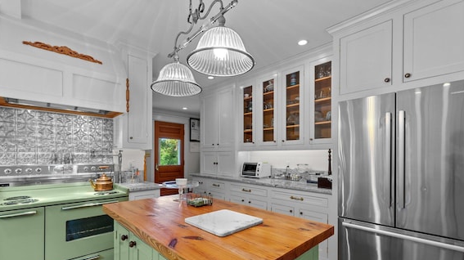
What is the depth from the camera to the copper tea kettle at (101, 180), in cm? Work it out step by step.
Edge pixels: (101, 165), (101, 191)
Actual size across the view ≈ 28.2 cm
Apparent size = 191 - 165 = 26 px
Focal length ≈ 230 px
Distance from the camera = focal length * actual size / apparent size = 230 * 28.2 / 26 = 249.5 cm
